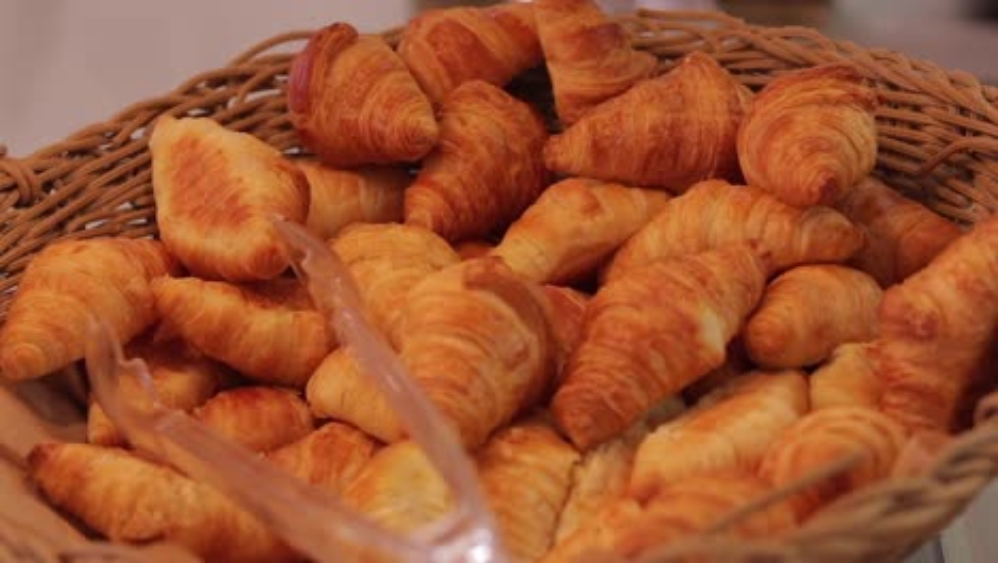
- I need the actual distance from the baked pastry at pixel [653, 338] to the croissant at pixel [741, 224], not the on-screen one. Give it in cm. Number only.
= 7.6
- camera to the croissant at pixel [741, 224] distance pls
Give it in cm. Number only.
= 77.4
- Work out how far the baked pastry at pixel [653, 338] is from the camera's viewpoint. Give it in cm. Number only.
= 71.8
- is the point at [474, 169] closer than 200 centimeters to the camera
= yes
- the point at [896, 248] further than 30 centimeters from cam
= yes
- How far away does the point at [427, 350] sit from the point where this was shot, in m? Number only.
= 0.714
